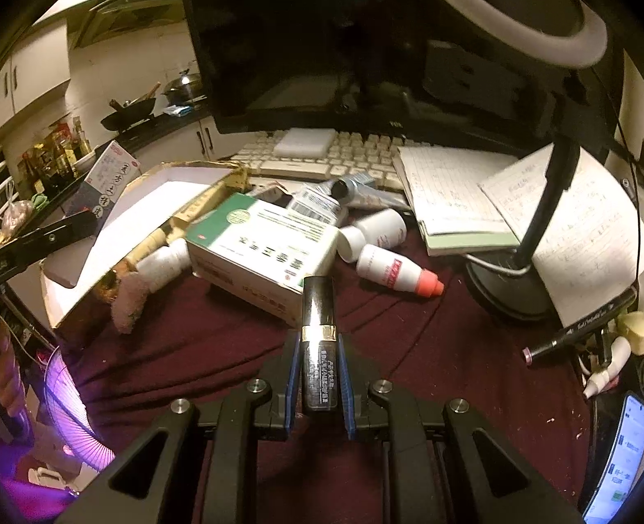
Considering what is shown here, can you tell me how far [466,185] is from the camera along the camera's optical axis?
0.24m

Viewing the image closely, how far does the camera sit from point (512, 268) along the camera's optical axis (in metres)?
0.18

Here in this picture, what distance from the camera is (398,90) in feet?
0.94

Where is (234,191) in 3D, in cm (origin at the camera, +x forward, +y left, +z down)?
(30.9, 11.5, -9.3)

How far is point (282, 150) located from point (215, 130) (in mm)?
1066

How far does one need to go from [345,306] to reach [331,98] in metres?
0.32

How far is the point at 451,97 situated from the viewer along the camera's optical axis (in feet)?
0.85

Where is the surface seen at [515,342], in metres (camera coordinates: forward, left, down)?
(0.146, -0.150, 0.060)

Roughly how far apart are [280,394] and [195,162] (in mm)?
403

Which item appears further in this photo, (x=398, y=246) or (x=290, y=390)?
(x=398, y=246)

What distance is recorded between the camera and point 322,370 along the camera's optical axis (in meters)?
0.10

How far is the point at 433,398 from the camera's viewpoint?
0.425 feet

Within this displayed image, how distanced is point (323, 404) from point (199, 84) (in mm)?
1629

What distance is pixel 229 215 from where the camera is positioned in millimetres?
189

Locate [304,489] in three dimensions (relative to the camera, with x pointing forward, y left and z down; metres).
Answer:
(0.096, 0.009, 0.123)

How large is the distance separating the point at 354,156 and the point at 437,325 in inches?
10.18

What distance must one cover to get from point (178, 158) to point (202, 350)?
115.7 centimetres

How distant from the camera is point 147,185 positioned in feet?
1.21

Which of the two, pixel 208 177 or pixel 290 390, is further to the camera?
pixel 208 177

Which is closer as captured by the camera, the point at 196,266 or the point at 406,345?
the point at 406,345

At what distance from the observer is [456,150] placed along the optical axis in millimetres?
278

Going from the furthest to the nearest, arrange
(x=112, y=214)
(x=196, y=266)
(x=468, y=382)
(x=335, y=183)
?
(x=112, y=214)
(x=335, y=183)
(x=196, y=266)
(x=468, y=382)

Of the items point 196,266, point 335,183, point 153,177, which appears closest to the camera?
point 196,266
